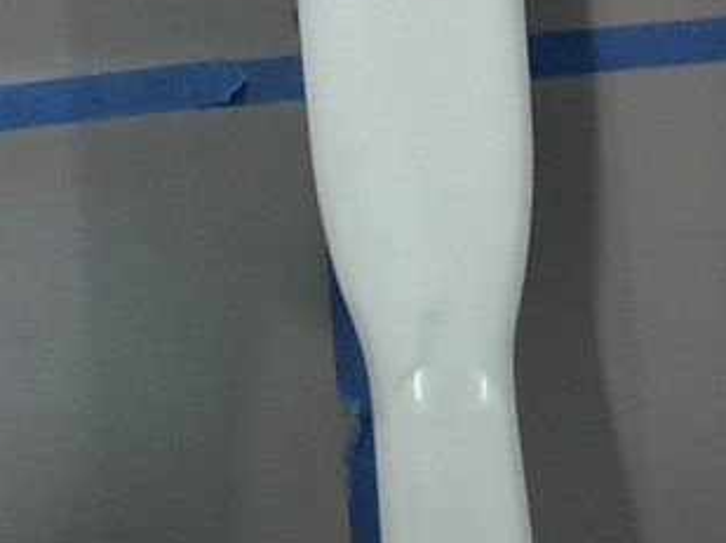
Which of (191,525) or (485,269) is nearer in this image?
(485,269)

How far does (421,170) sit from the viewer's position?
0.185m

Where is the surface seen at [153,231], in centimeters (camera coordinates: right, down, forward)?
(-4.5, -0.9, 23.7)

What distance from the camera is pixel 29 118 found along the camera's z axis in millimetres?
242

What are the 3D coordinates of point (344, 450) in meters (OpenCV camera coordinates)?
(-0.004, 0.038, 0.230)

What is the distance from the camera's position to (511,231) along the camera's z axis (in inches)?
7.24

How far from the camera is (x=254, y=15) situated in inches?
9.51

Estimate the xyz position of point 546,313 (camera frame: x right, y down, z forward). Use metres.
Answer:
(0.039, 0.009, 0.231)

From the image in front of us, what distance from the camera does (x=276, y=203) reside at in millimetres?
237

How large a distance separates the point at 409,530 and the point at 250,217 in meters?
0.085

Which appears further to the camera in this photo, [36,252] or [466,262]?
[36,252]

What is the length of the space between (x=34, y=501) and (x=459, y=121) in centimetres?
12.3

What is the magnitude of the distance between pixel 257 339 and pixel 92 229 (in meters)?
0.043

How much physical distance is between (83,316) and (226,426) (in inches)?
1.53

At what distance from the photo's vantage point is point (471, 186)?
183 mm

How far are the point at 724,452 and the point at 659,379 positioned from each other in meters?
0.021

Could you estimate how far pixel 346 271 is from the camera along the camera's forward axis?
190 mm

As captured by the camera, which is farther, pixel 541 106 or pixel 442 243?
pixel 541 106

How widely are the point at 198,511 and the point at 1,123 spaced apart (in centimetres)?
9.4

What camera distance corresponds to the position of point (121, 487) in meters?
0.232

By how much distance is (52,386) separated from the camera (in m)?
0.235
